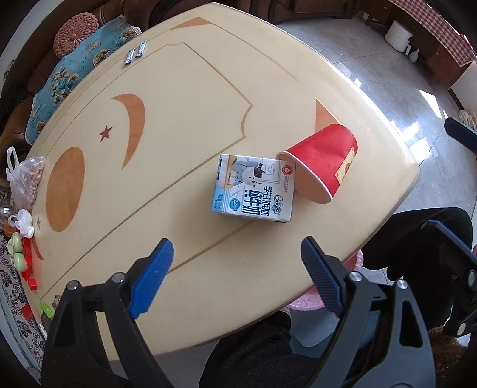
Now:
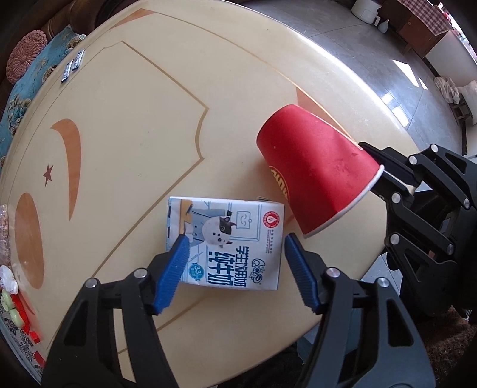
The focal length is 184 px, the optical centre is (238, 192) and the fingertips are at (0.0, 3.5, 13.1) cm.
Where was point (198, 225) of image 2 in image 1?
[239, 172]
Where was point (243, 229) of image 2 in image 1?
[269, 175]
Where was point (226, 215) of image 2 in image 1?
[258, 165]
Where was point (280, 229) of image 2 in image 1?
[293, 177]
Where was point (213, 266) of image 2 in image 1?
[247, 200]
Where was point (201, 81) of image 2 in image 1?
[248, 86]
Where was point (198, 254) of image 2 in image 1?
[238, 191]
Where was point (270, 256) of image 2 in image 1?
[286, 194]
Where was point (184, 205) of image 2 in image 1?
[231, 158]
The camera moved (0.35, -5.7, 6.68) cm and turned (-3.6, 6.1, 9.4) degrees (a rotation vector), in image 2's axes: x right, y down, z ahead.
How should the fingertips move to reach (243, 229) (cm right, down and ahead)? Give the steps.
In image 1: (269, 175)
Lens distortion: small
With the camera's turn undone = (269, 175) rotated by (3.6, -6.1, -9.4) degrees = (245, 160)
Shift in y = 160 - 229 = -69 px
Pixels from centre = 160 - 192 = -32 px
Depth = (focal length * move down - pixels from centre * move ahead) / shift = (184 * (-5.7) - (-32) * 6.68) / (-69) = (-1048.8 - (-213.76)) / (-69) = -835.04 / (-69) = 12.1 cm
Right of the camera = (x - centre x) * depth / focal length = (243 - 238) * 12.1 / 184 = 0.3 cm
Down from the camera = (y - centre y) * depth / focal length = (229 - 192) * 12.1 / 184 = 2.4 cm
From the fingertips = (right, down, depth) - fingertips = (0.3, 2.4, 12.1) - (0.0, 3.5, 13.1) = (0.3, -1.1, -1.0) cm
Between the fingers? maybe
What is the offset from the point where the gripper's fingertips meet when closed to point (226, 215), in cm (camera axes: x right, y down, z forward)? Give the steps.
In image 1: (258, 165)
Lens distortion: small
With the camera's turn undone = (258, 165) rotated by (3.6, -6.1, -9.4) degrees = (233, 152)
Shift in y = 152 - 215 = -63 px
Pixels from centre = 152 - 192 = -40 px
Depth = (focal length * move down - pixels from centre * move ahead) / shift = (184 * (-5.7) - (-40) * 6.68) / (-63) = (-1048.8 - (-267.2)) / (-63) = -781.6 / (-63) = 12.4 cm
Right of the camera = (x - centre x) * depth / focal length = (226 - 238) * 12.4 / 184 = -0.8 cm
Down from the camera = (y - centre y) * depth / focal length = (215 - 192) * 12.4 / 184 = 1.6 cm
From the fingertips = (right, down, depth) - fingertips = (-0.8, 1.6, 12.4) - (0.0, 3.5, 13.1) = (-0.8, -1.9, -0.7) cm
Between the fingers? no
